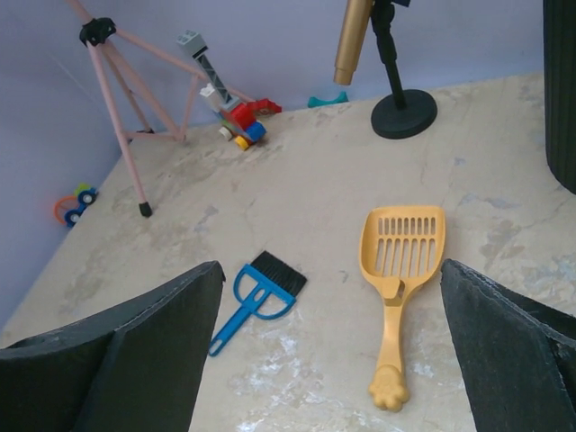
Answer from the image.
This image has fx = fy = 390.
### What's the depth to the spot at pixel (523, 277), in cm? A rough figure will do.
40 cm.

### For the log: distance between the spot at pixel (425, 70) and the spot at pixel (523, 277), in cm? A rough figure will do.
41 cm.

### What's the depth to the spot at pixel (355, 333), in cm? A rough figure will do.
45 cm.

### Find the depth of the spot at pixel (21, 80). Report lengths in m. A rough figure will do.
0.85 m.

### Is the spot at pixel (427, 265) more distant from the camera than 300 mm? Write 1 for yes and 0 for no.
1

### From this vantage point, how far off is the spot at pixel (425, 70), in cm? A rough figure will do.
66 cm.

